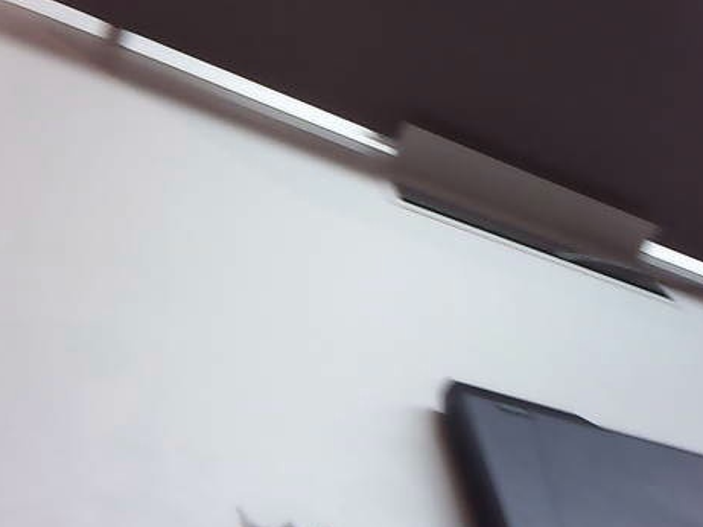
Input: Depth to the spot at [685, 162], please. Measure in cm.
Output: 85.1 centimetres
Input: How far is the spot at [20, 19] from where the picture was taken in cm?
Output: 69.0 centimetres
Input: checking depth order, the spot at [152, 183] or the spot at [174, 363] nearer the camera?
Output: the spot at [174, 363]
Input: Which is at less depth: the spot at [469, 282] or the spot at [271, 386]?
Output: the spot at [271, 386]
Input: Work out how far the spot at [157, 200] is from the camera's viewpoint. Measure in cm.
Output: 50.0 centimetres
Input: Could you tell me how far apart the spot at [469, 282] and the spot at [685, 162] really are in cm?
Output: 42.0 centimetres
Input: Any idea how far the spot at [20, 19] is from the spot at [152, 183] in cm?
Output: 30.3 centimetres
